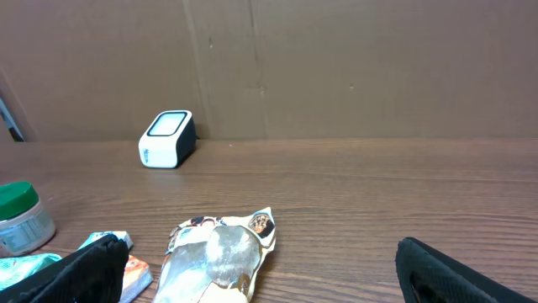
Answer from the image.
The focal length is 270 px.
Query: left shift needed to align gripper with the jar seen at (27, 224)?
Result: Yes.
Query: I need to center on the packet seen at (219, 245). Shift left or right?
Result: To center on the packet seen at (219, 245), the arm must translate left.
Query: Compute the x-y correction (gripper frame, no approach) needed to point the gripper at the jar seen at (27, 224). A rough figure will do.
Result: In the gripper frame, pointing the fingers straight at the jar seen at (27, 224) calls for a shift of 0.33 metres to the left and 0.17 metres down.
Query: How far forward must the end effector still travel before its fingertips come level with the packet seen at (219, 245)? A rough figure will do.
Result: The along-axis distance from the fingertips to the packet seen at (219, 245) works out to 0.16 metres.
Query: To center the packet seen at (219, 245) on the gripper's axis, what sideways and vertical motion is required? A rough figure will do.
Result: To line the gripper up with the packet seen at (219, 245) in its own frame, it should move 0.05 metres to the left and 0.15 metres down.
